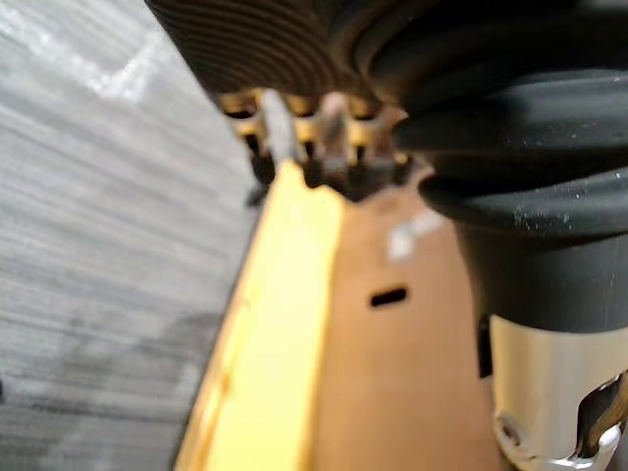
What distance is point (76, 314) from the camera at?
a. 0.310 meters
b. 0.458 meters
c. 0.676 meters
b
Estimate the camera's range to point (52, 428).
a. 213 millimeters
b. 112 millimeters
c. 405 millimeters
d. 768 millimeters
c
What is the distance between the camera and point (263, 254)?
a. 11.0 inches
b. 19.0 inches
b
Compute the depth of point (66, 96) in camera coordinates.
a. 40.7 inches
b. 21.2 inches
b
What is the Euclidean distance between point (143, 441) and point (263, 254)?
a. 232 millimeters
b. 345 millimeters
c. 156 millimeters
b
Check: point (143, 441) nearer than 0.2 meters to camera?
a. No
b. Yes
a
